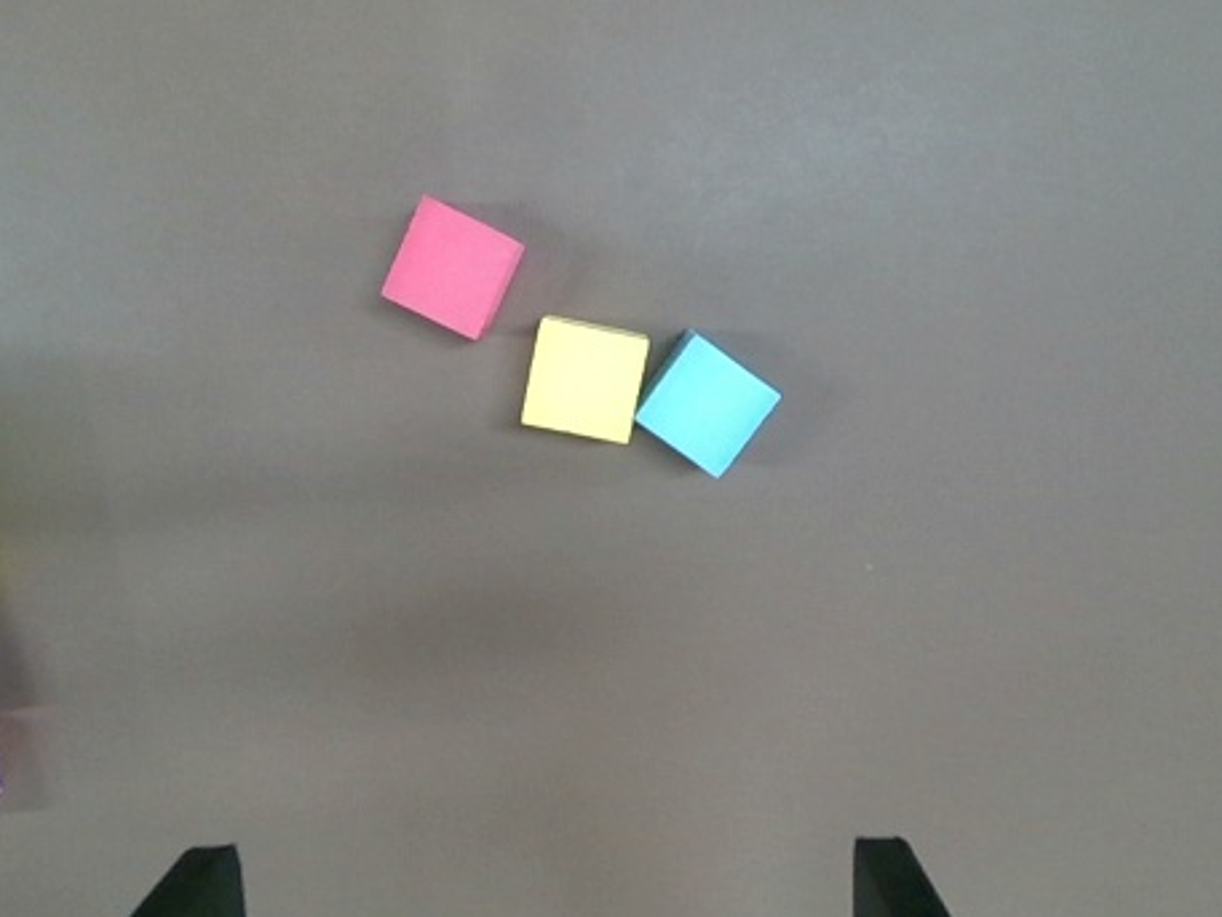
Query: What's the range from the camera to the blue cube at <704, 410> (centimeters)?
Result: 58.6 cm
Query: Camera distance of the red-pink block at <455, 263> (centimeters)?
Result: 56.9 cm
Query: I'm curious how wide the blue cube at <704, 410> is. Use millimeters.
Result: 64 mm
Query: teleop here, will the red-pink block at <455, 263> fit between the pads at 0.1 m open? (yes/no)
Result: yes
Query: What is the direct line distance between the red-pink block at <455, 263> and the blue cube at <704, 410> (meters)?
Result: 0.160 m
